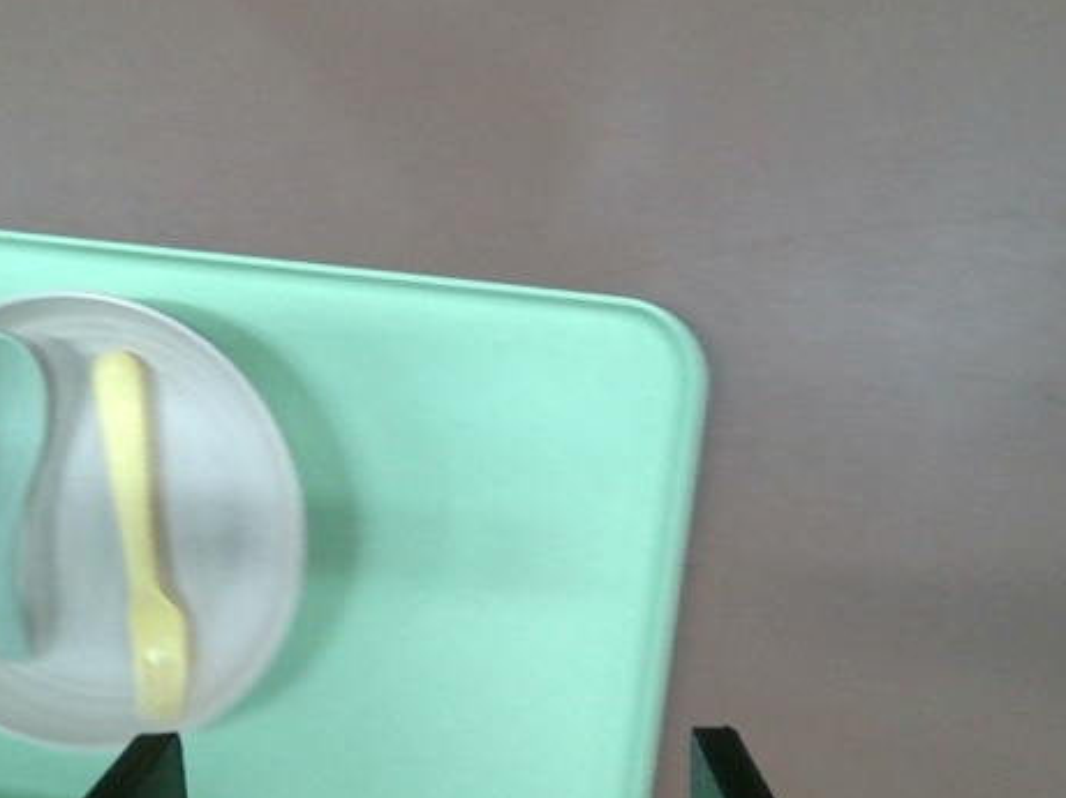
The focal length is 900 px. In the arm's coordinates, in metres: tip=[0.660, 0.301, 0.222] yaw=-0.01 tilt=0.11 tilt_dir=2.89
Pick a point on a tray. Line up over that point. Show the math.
Tray: at (493, 535)
Where the gripper would land: (521, 515)
Gap right in the image ≈ -0.012 m
Gap up in the image ≈ -0.009 m
Image right, in the arm's axes = (cos(yaw), sin(yaw)) = (cos(-0.01), sin(-0.01)) = (1.000, -0.010)
Image up, in the arm's axes = (-sin(yaw), cos(yaw)) = (0.010, 1.000)
Move = gap right * image right + gap up * image up = -0.012 * (1.000, -0.010) + (-0.009) * (0.010, 1.000) = (-0.012, -0.009) m
New position = tip + move = (0.660, 0.301) + (-0.012, -0.009) = (0.648, 0.292) m
Length of the move = sqrt((-0.012)^2 + (-0.009)^2) = 0.015 m
Lined up already (within 0.02 m)? 0.015 < 0.02, so yes
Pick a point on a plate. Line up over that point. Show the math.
Plate: at (241, 514)
Where the gripper would land: (521, 515)
Gap right in the image ≈ -0.122 m
Gap up in the image ≈ 0.000 m
Image right, in the arm's axes = (cos(yaw), sin(yaw)) = (cos(-0.01), sin(-0.01)) = (1.000, -0.010)
Image up, in the arm's axes = (-sin(yaw), cos(yaw)) = (0.010, 1.000)
Move = gap right * image right + gap up * image up = -0.122 * (1.000, -0.010) + 0.000 * (0.010, 1.000) = (-0.122, 0.001) m
New position = tip + move = (0.660, 0.301) + (-0.122, 0.001) = (0.538, 0.302) m
Length of the move = sqrt((-0.122)^2 + 0.001^2) = 0.122 m
Lined up already (within 0.02 m)? 0.122 >= 0.02, so no
